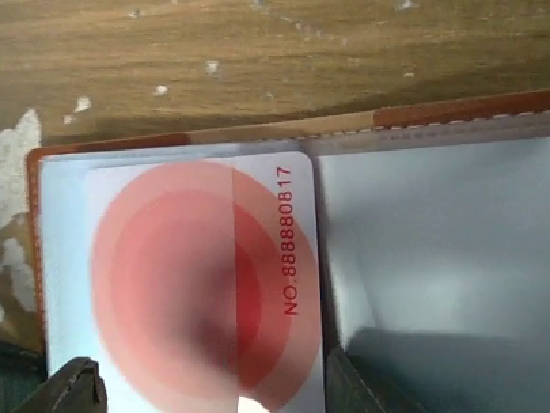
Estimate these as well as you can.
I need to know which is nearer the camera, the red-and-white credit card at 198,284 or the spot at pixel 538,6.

I'd say the spot at pixel 538,6.

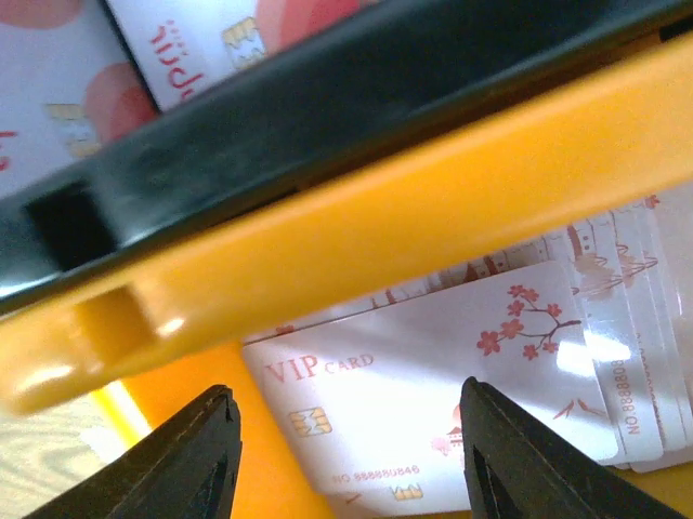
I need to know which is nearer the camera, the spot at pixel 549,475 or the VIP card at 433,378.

I'd say the spot at pixel 549,475.

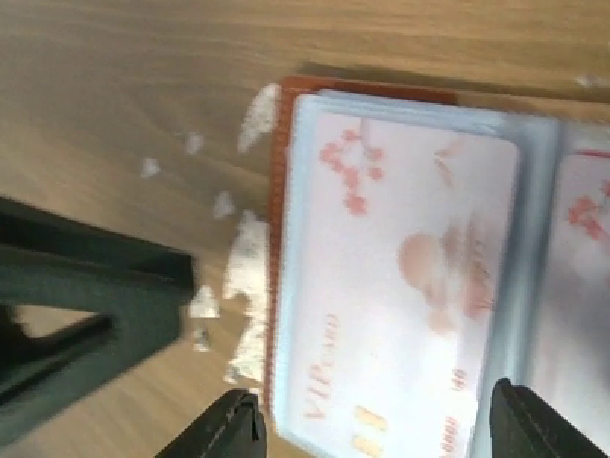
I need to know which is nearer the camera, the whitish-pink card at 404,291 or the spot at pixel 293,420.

I'd say the whitish-pink card at 404,291.

